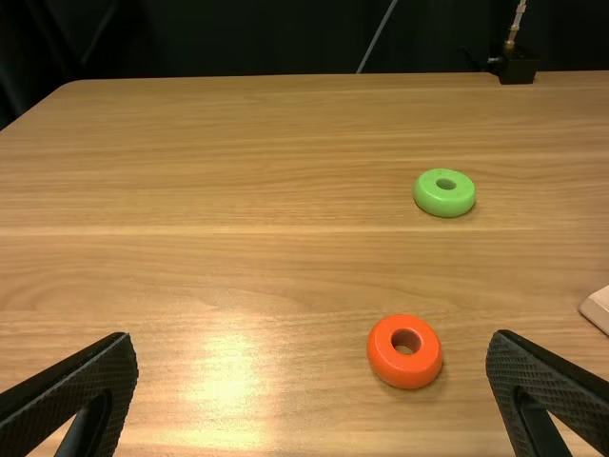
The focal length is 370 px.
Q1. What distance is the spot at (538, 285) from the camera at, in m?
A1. It's 0.263 m away.

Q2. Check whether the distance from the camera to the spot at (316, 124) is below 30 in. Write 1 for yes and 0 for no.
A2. 1

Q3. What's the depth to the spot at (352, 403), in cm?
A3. Approximately 20.6 cm.

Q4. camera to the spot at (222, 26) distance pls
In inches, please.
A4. It's about 23.1 in away.

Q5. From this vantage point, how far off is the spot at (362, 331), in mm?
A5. The spot at (362, 331) sits about 240 mm away.

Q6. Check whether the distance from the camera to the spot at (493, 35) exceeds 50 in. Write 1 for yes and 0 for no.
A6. 0

